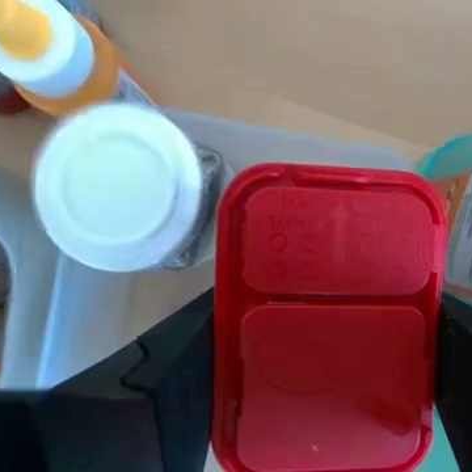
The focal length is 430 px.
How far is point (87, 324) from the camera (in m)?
0.181
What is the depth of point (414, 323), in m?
0.086
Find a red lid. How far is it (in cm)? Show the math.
Pixel: (332, 231)
Edge pixels: (215, 316), (435, 323)
Size in the image = √((435 − 215)² + (323 − 316)²) = 220 px
Real size ≈ 4.6 cm
Distance = focal length × real size / size in the image = 430 × 4.6 / 220 = 9.0 cm
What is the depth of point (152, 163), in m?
0.112
